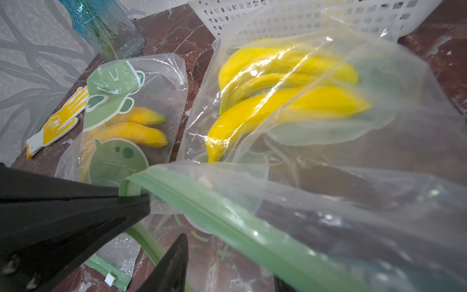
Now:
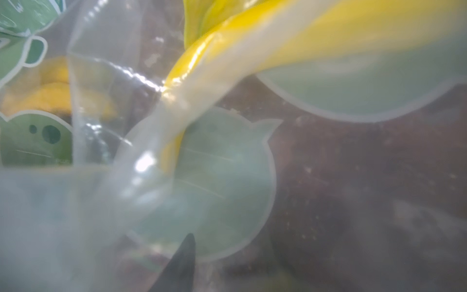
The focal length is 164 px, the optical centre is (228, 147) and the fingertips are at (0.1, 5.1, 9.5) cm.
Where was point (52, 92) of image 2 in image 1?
[131, 128]
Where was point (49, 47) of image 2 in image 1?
[134, 103]
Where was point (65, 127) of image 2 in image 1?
[137, 149]
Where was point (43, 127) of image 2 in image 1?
[124, 148]
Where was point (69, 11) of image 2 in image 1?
[148, 84]
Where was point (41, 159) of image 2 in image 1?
[118, 168]
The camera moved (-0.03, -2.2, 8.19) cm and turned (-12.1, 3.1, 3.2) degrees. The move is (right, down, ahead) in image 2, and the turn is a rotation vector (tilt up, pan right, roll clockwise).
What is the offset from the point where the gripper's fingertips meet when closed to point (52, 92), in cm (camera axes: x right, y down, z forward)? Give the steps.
Same point in image 1: (131, 128)
Lens distortion: small
Without the rotation = (131, 128) rotated by (12.1, -3.1, -3.2) degrees = (112, 96)
Shift in x = 112 − 52 = 60 px
Pixels from centre = 112 − 228 = -116 px
Depth = (focal length × move right − pixels from centre × move ahead) / shift = (164 × (-0.03) − (-116) × 8.19) / 60 = (-4.92 − (-950.04)) / 60 = 945.12 / 60 = 15.8 cm
Right of the camera ≈ -16.9 cm
Down from the camera ≈ -4.9 cm
From the fingertips = (right, down, depth) − fingertips = (-16.9, -4.9, 15.8) − (0.1, 5.1, 9.5) = (-17.0, -10.0, 6.3) cm
Between the fingers? no
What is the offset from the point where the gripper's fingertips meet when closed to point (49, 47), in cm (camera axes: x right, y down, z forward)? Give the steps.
Same point in image 1: (134, 103)
Lens distortion: small
Without the rotation = (134, 103) rotated by (12.1, -3.1, -3.2) degrees = (110, 67)
Shift in x = 110 − 49 = 61 px
Pixels from centre = 110 − 228 = -118 px
Depth = (focal length × move right − pixels from centre × move ahead) / shift = (164 × (-0.03) − (-118) × 8.19) / 61 = (-4.92 − (-966.42)) / 61 = 961.5 / 61 = 15.8 cm
Right of the camera ≈ -17.2 cm
Down from the camera ≈ -9.0 cm
From the fingertips = (right, down, depth) − fingertips = (-17.2, -9.0, 15.8) − (0.1, 5.1, 9.5) = (-17.3, -14.1, 6.3) cm
Between the fingers? no
